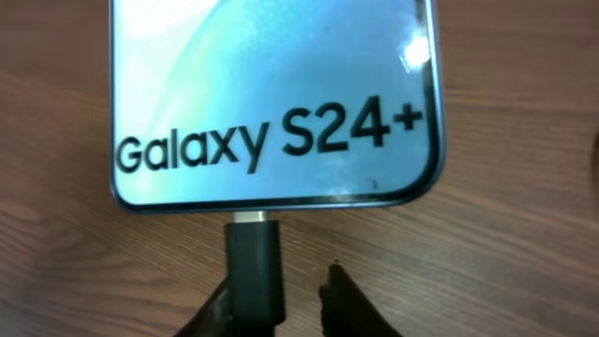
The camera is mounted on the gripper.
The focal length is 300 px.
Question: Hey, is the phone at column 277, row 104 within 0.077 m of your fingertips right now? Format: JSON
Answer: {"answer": true}

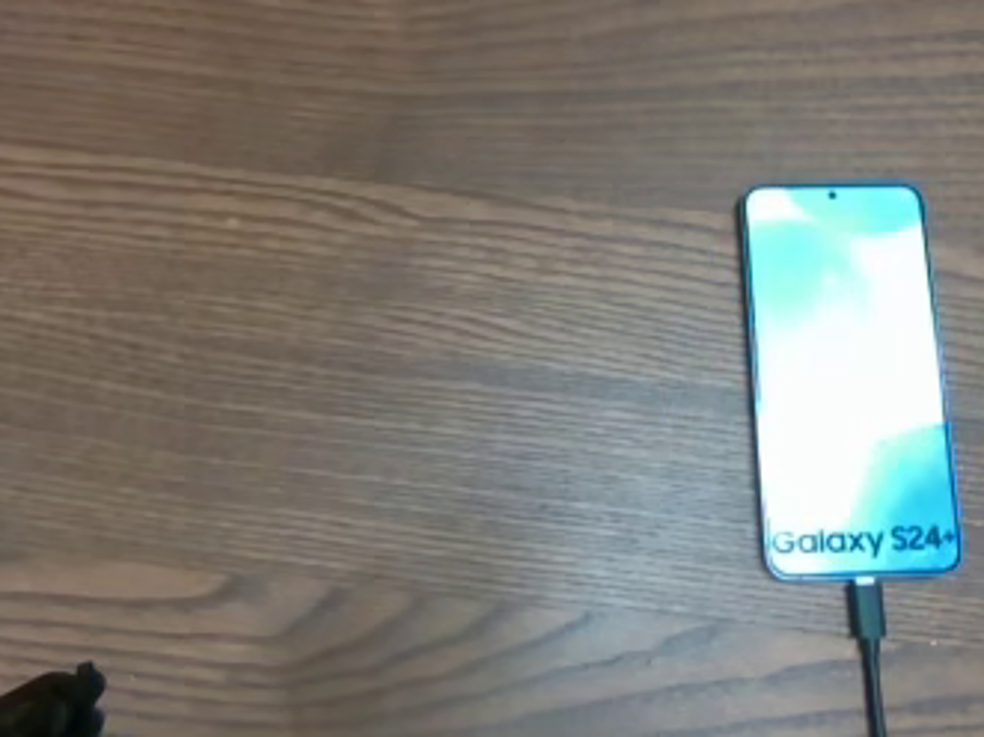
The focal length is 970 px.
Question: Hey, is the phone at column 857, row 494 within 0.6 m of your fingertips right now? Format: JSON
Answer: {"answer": true}

